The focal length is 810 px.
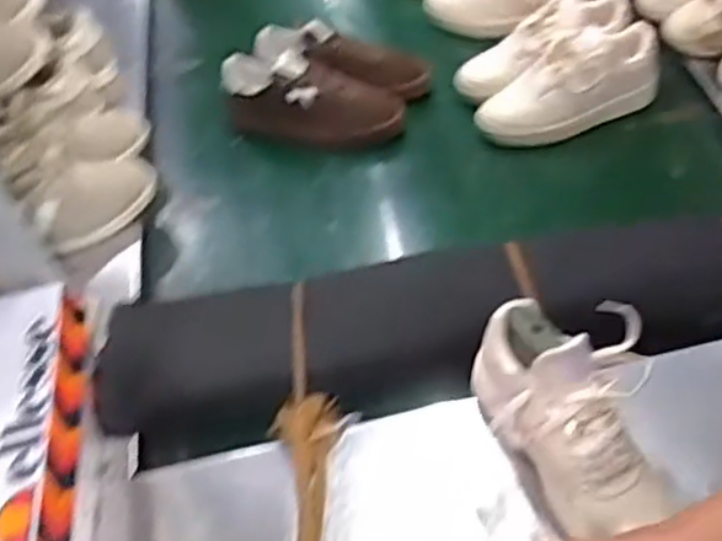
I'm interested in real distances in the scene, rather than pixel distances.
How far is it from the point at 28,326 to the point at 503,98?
2.102ft

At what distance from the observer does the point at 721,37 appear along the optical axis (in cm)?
105.8

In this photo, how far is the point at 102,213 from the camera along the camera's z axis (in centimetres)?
102.1

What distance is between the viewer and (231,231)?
1083 millimetres

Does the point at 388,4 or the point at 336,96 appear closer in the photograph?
the point at 336,96

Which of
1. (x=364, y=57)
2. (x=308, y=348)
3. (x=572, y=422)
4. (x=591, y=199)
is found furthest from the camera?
(x=364, y=57)

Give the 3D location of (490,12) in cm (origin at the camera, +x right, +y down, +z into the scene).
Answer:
(20.1, -39.7, 124.7)

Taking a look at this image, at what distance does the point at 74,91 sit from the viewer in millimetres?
1154

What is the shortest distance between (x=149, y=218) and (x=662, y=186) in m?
0.67

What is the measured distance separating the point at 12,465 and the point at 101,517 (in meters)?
0.12

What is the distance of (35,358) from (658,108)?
82.9 cm

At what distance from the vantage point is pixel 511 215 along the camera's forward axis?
1050mm

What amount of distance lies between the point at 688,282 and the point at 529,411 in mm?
258

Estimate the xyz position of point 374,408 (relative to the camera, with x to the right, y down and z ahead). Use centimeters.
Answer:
(1.5, 14.3, 83.7)

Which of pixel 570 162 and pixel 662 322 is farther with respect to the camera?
pixel 570 162

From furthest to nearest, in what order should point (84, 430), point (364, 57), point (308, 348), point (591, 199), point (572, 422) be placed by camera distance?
1. point (364, 57)
2. point (591, 199)
3. point (308, 348)
4. point (84, 430)
5. point (572, 422)

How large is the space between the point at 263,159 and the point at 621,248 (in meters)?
0.51

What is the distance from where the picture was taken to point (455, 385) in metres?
0.85

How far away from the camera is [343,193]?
108.7 centimetres

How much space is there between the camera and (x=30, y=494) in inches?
25.94

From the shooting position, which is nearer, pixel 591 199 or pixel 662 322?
pixel 662 322

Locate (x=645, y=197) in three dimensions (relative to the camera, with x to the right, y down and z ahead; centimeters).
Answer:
(37.4, -9.8, 102.7)

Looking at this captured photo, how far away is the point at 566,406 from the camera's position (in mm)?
647
